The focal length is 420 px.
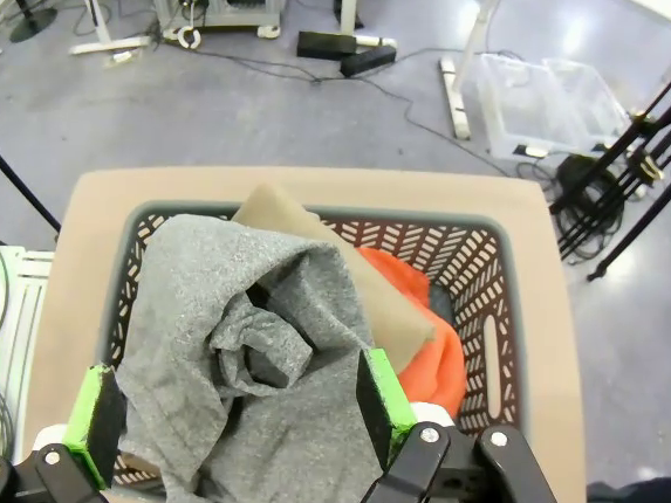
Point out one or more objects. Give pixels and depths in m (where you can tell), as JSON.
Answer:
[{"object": "heather grey garment", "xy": [242, 358]}, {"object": "tan khaki garment", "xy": [383, 303], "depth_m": 0.258}]

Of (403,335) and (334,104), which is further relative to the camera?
(334,104)

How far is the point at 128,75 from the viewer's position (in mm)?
1731

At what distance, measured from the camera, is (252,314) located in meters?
0.202

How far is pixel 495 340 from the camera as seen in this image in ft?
1.033

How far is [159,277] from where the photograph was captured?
0.759 feet

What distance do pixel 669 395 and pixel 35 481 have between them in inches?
72.58

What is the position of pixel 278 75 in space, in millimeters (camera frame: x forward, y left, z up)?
(1760, 248, 775)

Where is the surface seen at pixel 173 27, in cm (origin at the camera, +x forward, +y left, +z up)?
(175.4, 76.6, 108.2)

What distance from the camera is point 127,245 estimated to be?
0.299 m

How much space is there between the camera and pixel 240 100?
1678 millimetres

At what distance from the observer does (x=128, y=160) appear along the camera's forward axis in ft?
4.988

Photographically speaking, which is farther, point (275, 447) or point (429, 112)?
point (429, 112)

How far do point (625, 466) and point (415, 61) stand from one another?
191.7 centimetres

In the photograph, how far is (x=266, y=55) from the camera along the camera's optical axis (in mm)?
1817

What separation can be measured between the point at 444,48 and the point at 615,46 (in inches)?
56.28

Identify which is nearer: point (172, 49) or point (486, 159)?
point (486, 159)

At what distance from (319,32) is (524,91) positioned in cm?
103.4
